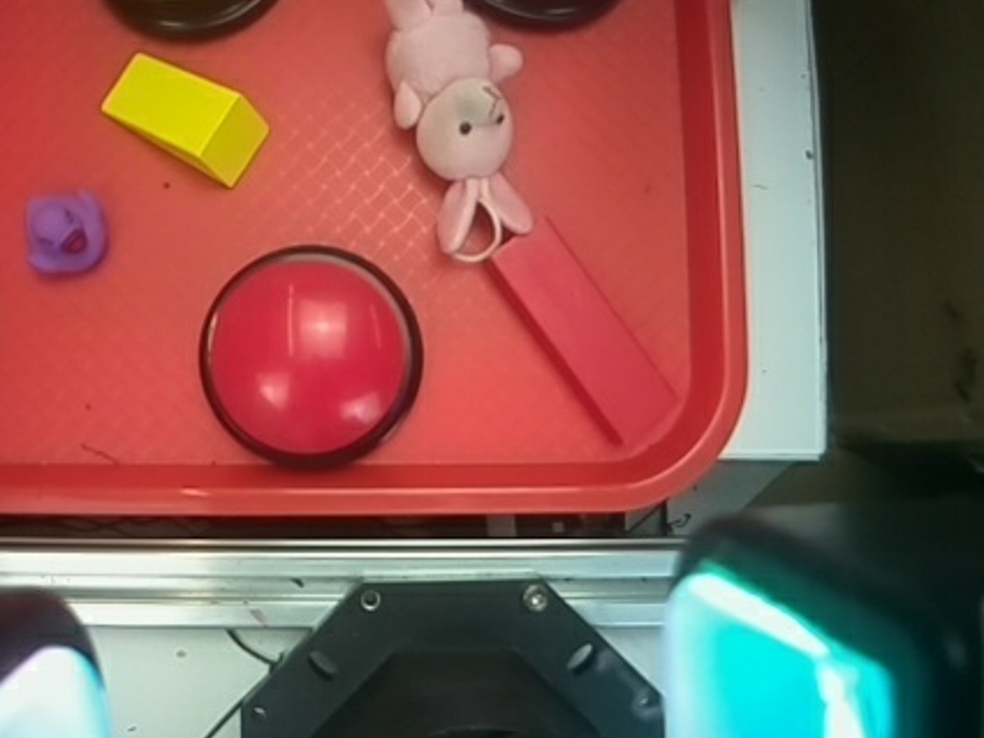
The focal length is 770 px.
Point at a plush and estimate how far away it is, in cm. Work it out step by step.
Pixel: (443, 61)
Edge pixels: (395, 118), (511, 111)
Apparent span = sqrt((511 - 395)^2 + (118 - 111)^2) = 116 px
Actual span ≈ 4.3 cm
Depth = focal length * actual span / apparent span = 770 * 4.3 / 116 = 28.5 cm
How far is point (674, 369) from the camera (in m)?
0.302
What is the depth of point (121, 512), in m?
0.286
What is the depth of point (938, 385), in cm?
30.9
